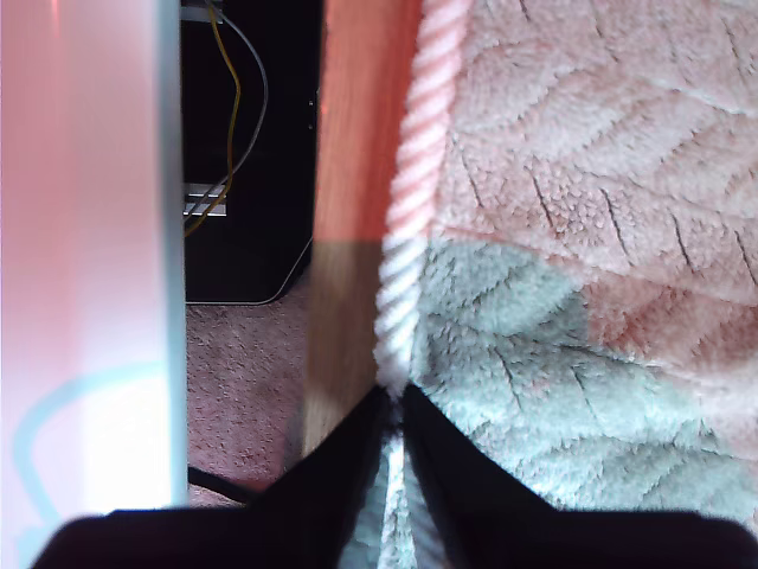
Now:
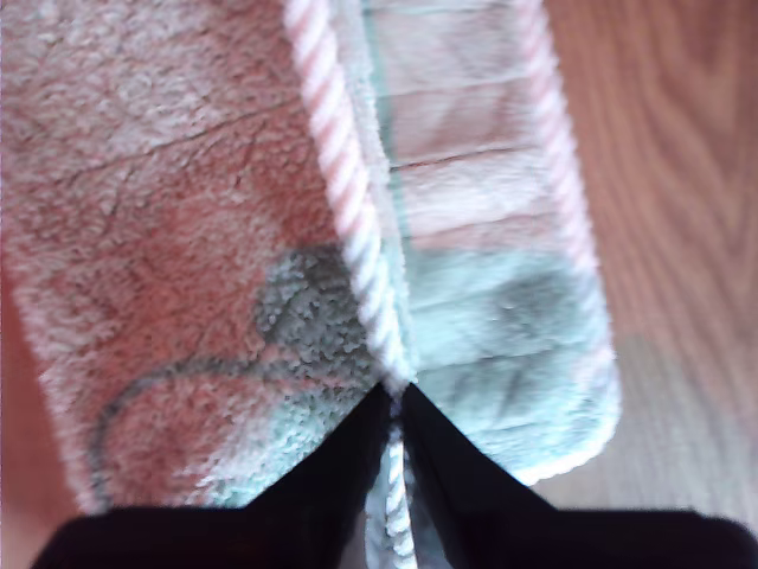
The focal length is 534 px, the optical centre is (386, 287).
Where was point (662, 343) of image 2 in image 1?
out of view
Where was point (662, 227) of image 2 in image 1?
out of view
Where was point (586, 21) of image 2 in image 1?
out of view
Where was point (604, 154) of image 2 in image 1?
out of view
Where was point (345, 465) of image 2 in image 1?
on the gripper
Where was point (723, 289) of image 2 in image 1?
out of view
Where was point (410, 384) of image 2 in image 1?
on the gripper
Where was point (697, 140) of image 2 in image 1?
out of view
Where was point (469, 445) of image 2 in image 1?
on the gripper
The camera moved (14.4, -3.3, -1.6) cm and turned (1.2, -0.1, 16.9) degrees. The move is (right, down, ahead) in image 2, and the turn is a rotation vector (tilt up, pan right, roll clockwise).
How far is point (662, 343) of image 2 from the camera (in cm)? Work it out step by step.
Same point in image 1: out of view, so can't triangulate
Estimated depth: about 18.0 cm
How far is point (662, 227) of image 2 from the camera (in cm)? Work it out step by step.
Same point in image 1: out of view, so can't triangulate
Estimated depth: about 17.3 cm
